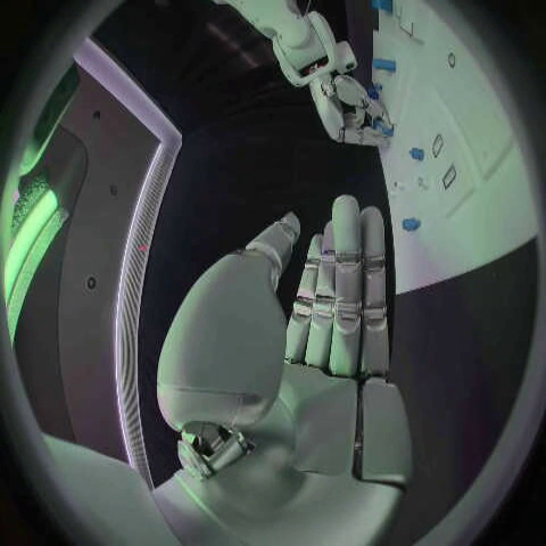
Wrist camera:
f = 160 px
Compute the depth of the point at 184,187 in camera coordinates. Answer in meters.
1.030m
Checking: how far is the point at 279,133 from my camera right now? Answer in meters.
0.760m
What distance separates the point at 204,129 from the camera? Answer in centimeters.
114.5cm
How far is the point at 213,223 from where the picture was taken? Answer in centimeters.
81.4cm
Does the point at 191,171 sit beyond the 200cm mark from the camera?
no
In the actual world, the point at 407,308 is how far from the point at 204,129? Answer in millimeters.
1768mm
